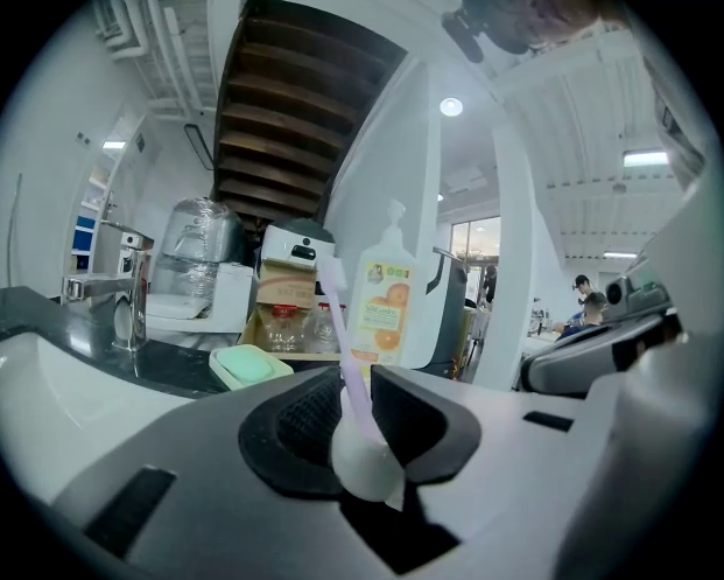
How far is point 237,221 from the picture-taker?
1.131m

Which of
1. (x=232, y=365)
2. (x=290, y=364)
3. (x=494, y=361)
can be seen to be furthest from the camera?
(x=494, y=361)

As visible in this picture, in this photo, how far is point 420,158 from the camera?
727 mm

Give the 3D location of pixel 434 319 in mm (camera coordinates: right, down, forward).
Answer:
(486, 197, 1127)

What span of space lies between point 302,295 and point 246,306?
0.299 meters

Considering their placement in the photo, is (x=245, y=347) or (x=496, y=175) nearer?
(x=245, y=347)

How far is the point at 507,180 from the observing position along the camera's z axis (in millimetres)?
1036

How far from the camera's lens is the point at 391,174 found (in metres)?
0.957

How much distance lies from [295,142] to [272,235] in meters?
1.088

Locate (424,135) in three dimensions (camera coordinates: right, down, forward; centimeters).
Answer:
(32.8, -79.6, 70.4)

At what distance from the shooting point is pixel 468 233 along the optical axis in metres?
5.487

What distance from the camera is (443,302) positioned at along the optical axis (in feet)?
3.785

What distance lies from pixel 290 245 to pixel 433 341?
1.167 meters

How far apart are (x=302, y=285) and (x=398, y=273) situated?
790mm

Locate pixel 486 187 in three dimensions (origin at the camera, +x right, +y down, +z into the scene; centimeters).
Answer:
(369.4, -302.0, 410.7)

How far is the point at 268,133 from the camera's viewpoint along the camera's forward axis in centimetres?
120.0

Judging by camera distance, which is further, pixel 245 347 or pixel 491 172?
pixel 491 172

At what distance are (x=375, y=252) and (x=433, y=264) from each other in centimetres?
95.3

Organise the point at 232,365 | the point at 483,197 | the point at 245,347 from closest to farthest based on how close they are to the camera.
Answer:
the point at 232,365, the point at 245,347, the point at 483,197

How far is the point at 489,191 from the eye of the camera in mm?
4232

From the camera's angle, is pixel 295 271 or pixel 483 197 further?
pixel 483 197

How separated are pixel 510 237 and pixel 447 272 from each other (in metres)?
0.567

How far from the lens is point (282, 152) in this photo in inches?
53.19
